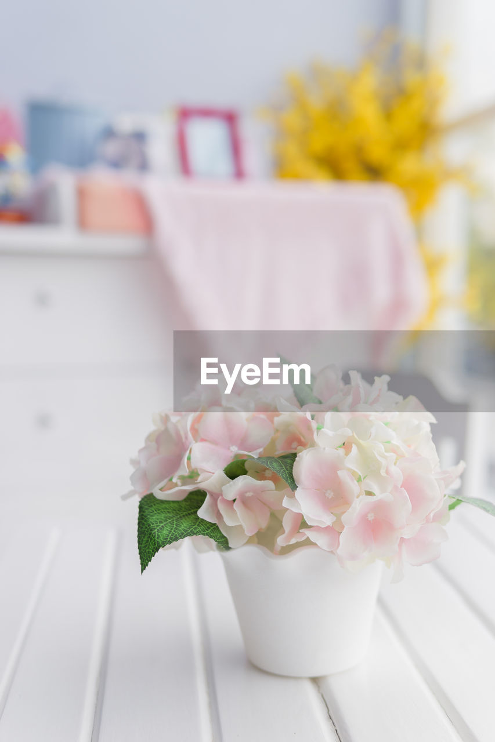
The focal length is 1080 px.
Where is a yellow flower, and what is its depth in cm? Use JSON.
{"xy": [372, 129], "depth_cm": 252.1}
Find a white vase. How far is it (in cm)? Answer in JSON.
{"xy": [301, 609], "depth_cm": 89.2}
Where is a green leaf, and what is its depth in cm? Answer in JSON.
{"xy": [172, 524], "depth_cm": 86.5}
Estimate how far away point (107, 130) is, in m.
2.291
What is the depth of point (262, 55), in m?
2.736
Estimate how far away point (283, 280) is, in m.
2.042
